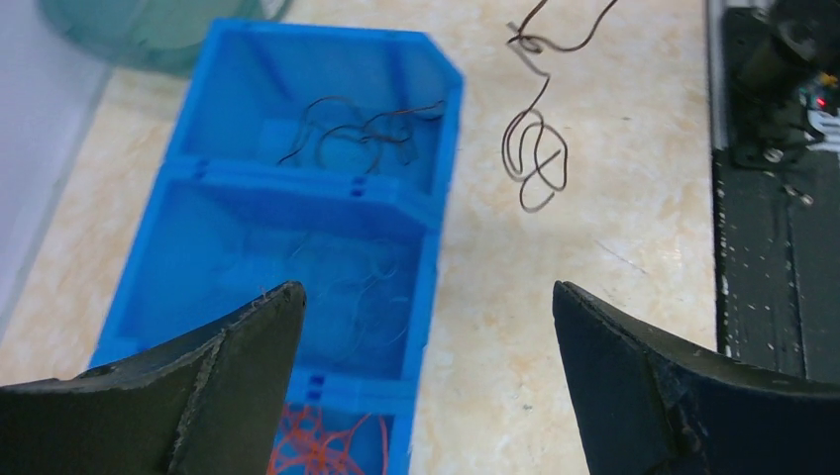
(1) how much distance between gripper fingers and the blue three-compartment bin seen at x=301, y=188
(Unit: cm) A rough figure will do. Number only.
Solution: 22
